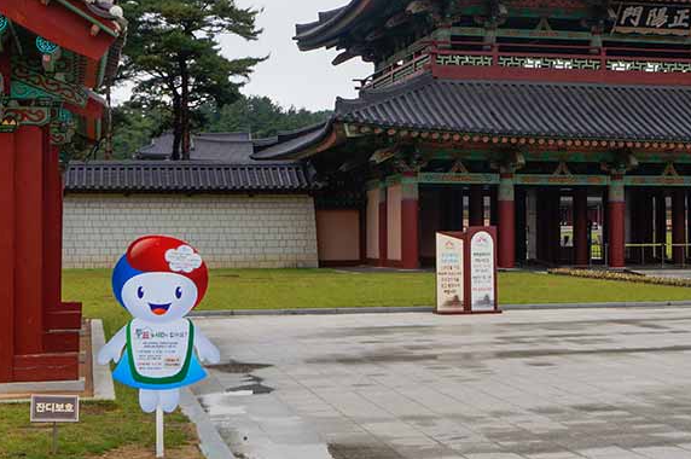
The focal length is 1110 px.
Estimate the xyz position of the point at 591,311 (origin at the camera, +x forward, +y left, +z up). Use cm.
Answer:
(2100, -469, -156)

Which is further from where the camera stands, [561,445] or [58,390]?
[58,390]

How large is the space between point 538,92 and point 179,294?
2726 centimetres

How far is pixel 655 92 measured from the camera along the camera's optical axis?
116 feet

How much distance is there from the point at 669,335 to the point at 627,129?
1715 cm

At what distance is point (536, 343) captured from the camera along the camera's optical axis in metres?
15.7

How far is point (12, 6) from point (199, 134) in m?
53.4

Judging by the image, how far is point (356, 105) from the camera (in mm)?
31111

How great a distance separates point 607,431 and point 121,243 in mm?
29401

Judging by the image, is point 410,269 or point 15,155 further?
point 410,269

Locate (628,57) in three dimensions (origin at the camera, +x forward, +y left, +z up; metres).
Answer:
(35.62, -9.29, 5.64)

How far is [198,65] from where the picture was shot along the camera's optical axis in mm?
49816

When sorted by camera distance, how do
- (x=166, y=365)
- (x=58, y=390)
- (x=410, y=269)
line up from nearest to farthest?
1. (x=166, y=365)
2. (x=58, y=390)
3. (x=410, y=269)

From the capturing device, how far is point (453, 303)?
2063cm

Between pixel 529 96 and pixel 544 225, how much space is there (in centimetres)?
524

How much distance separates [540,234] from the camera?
37.5 meters

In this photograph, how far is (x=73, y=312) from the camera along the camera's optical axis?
16.0 metres

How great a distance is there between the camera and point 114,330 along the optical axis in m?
16.9

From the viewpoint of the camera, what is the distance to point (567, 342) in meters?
15.7

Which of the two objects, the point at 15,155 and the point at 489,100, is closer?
the point at 15,155

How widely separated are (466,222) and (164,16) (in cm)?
2028

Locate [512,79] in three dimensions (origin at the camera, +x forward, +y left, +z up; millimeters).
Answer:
(34486, -5256, 4728)

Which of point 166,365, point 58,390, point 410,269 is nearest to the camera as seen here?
point 166,365
